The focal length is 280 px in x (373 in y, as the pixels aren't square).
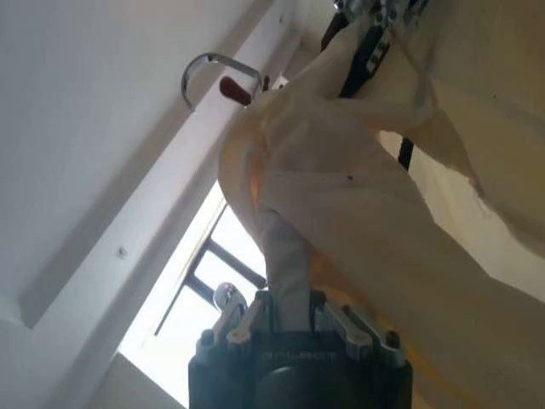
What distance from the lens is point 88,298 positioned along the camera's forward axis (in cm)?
250.9

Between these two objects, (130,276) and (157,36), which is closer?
(157,36)

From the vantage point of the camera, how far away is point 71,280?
2201 millimetres

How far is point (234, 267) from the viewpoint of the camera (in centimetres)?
485.4

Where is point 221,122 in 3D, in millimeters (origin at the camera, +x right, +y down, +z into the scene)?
(-771, -910, 3943)

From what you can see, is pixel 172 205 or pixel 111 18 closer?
pixel 111 18

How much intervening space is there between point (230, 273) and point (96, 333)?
213.2 centimetres

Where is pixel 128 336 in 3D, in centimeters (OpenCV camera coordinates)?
(-164.7, 107.8, 306.2)

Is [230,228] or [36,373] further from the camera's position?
[230,228]

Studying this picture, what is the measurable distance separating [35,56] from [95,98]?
0.451 metres

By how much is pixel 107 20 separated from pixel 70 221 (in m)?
1.162

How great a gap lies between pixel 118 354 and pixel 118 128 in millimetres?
1919

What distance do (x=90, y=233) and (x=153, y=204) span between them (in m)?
0.746

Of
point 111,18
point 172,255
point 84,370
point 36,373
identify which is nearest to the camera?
point 111,18

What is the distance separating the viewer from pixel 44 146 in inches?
67.90

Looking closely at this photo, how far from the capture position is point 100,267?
2.487 metres

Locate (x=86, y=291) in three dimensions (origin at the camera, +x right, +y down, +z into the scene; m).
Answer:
(-1.689, 0.566, 2.446)

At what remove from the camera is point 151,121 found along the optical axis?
8.582ft

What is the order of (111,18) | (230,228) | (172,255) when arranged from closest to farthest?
(111,18) < (172,255) < (230,228)

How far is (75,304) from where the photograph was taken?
236.9cm

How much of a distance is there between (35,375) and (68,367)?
409mm

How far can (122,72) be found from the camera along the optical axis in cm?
208.8

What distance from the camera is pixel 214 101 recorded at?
3.462m
